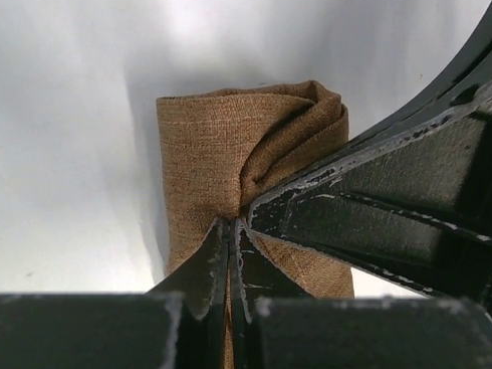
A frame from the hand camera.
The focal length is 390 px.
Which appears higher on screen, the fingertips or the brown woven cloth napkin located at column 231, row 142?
The brown woven cloth napkin located at column 231, row 142
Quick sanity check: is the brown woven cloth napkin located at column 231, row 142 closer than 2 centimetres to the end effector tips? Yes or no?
No
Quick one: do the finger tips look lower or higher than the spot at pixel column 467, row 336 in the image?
Higher
